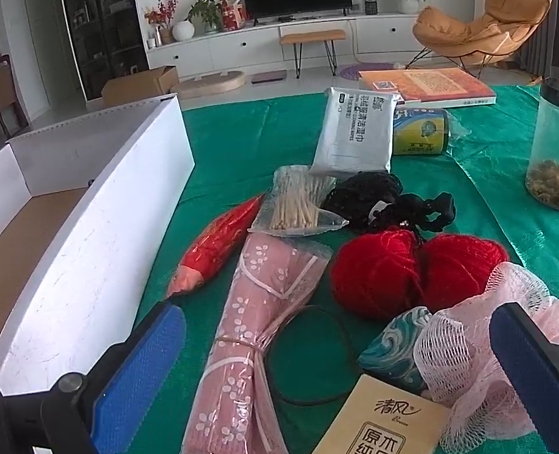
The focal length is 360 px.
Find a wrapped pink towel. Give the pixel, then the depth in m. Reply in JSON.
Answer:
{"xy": [248, 348], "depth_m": 0.203}

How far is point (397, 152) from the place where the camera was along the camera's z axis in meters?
0.39

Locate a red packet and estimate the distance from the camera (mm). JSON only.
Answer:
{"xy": [220, 245], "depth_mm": 295}

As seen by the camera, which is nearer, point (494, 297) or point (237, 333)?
point (494, 297)

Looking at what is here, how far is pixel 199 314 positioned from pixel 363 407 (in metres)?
0.15

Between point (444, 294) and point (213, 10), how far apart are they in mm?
3032

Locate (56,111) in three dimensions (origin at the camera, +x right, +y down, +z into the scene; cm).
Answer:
(-248.4, -117.3, 324.2)

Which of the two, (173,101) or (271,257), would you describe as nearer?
(271,257)

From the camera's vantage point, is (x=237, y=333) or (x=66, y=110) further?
(x=66, y=110)

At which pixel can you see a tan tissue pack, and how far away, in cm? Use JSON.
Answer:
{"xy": [371, 448], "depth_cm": 14.5}

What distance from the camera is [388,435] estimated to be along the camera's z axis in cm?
15.0

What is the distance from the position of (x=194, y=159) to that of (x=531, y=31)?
223.1 centimetres

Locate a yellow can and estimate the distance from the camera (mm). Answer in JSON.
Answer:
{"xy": [420, 132], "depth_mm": 366}

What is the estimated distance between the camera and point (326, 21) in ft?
7.96

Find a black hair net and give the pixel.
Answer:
(383, 197)

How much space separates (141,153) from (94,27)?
330.7cm

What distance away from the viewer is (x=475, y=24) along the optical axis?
71.26 inches

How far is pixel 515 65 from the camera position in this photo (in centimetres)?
215.0

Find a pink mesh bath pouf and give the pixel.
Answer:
(464,352)

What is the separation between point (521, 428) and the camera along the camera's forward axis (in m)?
0.12

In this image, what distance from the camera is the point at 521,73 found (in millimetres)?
2056

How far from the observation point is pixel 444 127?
1.173ft

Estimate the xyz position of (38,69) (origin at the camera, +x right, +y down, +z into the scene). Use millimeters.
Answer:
(-2816, -1657, 3123)
